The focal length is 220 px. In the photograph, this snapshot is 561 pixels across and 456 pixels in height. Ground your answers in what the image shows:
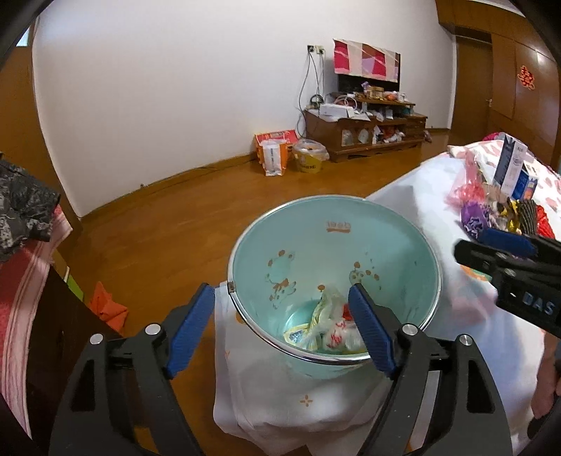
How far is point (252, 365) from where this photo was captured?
32.0cm

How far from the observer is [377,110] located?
1.72 m

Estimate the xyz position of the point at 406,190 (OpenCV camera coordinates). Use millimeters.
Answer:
(203, -64, 303)

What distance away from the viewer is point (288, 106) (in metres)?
1.75

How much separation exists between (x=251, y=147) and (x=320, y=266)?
5.775 ft

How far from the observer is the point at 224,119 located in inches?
63.67

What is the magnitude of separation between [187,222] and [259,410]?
1.24 meters

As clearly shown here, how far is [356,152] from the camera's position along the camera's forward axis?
1.78 metres

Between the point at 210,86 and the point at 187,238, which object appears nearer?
the point at 187,238

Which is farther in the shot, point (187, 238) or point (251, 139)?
point (251, 139)

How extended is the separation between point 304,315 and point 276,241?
0.17 meters

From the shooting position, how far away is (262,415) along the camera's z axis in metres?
0.25

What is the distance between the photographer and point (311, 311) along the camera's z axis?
0.39m

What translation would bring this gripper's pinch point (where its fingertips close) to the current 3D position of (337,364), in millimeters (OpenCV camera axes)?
(42, 62, 2)

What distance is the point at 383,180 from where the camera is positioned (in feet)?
5.05

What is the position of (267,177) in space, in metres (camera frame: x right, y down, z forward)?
(-0.102, -0.417, 1.655)

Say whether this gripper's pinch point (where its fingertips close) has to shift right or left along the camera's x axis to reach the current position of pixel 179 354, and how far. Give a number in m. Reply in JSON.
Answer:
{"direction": "left", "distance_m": 0.039}

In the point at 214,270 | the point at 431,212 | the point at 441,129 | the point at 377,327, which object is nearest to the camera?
the point at 377,327

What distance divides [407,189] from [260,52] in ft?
5.90

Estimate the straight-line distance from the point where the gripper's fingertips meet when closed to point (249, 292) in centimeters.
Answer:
11.2

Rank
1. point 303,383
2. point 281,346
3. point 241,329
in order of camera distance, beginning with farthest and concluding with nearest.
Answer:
1. point 241,329
2. point 303,383
3. point 281,346

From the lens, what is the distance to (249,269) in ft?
0.82

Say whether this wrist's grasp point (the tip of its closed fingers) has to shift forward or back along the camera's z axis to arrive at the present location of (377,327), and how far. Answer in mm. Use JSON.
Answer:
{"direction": "back", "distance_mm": 56}

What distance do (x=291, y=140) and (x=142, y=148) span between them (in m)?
1.27

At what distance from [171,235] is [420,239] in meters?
1.31

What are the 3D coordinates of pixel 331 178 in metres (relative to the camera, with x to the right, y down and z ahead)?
(0.380, -0.393, 1.578)

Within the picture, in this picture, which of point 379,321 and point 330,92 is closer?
point 379,321
